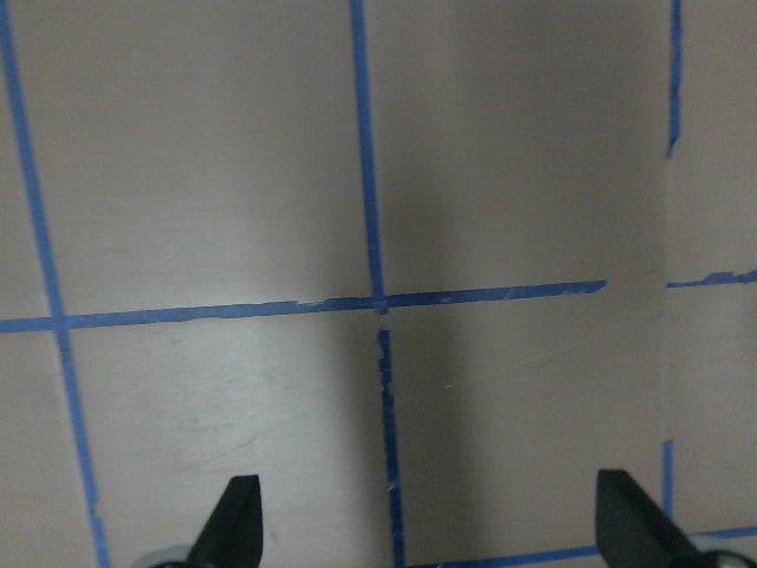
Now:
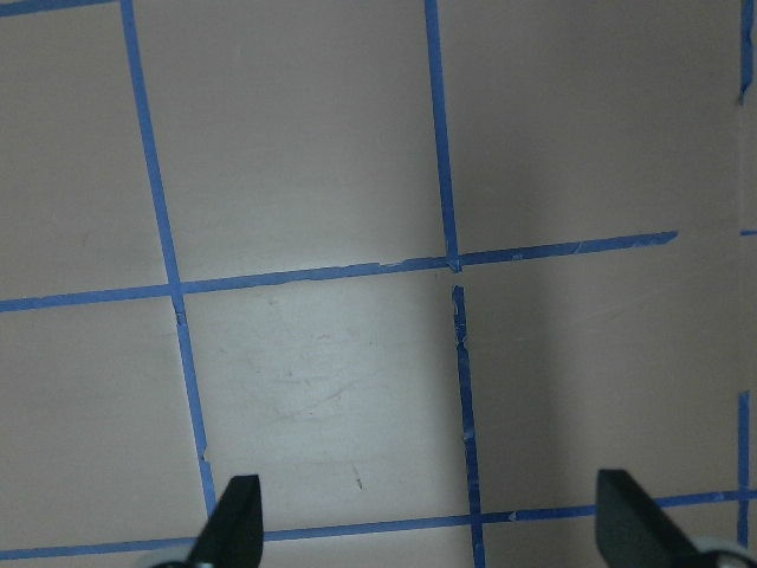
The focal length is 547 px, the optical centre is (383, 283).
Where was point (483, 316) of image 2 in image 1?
[409, 361]
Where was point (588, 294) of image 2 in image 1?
[518, 339]
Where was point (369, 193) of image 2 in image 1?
[289, 227]
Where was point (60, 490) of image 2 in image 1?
out of view
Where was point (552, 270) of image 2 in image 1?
[482, 314]
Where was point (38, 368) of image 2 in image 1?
out of view
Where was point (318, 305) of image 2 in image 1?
[231, 347]
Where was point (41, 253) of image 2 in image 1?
out of view
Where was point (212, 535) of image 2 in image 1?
on the gripper
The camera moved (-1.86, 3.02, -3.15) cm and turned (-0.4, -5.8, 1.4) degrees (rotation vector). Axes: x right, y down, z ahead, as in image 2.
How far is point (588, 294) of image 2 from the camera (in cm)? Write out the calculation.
Same point in image 1: (518, 339)
Lens distortion: small
With the camera's turn undone = (518, 339) rotated by (0.4, 5.8, -1.4) degrees = (580, 333)
Parallax in y = 333 − 294 = 39 px
Pixels from centre = 333 − 283 = 50 px
Depth = (focal length × move down − pixels from centre × move ahead) ÷ parallax = (547 × 3.02 − 50 × (-3.15)) ÷ 39 = (1651.94 − (-157.5)) ÷ 39 = 1809.44 ÷ 39 = 46.4 cm
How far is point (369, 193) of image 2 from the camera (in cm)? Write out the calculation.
Same point in image 1: (289, 227)
Lens distortion: small
With the camera's turn undone = (289, 227) rotated by (0.4, 5.8, -1.4) degrees = (344, 225)
Parallax in y = 225 − 193 = 32 px
Pixels from centre = 225 − 283 = -58 px
Depth = (focal length × move down − pixels from centre × move ahead) ÷ parallax = (547 × 3.02 − (-58) × (-3.15)) ÷ 32 = (1651.94 − 182.7) ÷ 32 = 1469.24 ÷ 32 = 45.9 cm
